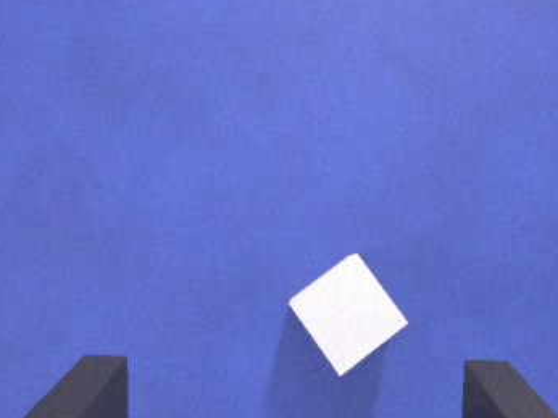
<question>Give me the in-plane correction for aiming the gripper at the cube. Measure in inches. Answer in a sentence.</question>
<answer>The end effector points straight at the cube after shifting 0.7in right and 0.3in up.</answer>
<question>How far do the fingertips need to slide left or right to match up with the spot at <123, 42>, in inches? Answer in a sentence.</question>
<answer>The left/right displacement of the spot at <123, 42> relative to the tool tip is 2.8in left.</answer>
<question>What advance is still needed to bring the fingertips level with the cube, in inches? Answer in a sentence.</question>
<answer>The approach depth from the fingertips to the cube is about 1.3in.</answer>
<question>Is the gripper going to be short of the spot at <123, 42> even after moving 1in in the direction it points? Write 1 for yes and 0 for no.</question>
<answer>1</answer>
